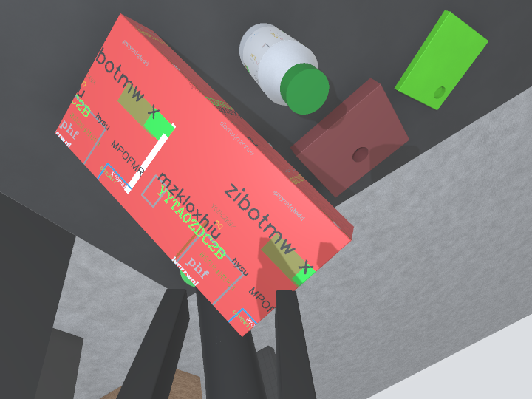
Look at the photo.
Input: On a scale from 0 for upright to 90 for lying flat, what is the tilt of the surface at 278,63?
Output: about 22 deg
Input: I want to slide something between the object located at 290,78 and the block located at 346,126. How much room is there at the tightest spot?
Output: about 8 centimetres
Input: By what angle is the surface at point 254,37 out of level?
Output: about 90 deg
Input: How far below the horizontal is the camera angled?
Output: about 48 deg
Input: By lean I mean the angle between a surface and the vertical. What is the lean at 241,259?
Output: about 45 deg
